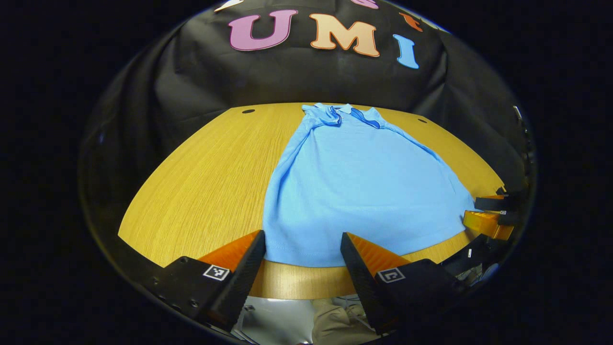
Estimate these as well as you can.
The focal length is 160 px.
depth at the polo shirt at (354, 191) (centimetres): 19.4
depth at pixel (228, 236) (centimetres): 14.1
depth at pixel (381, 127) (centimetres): 38.1
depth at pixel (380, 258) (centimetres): 9.0
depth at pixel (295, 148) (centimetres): 27.0
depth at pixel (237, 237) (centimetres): 14.3
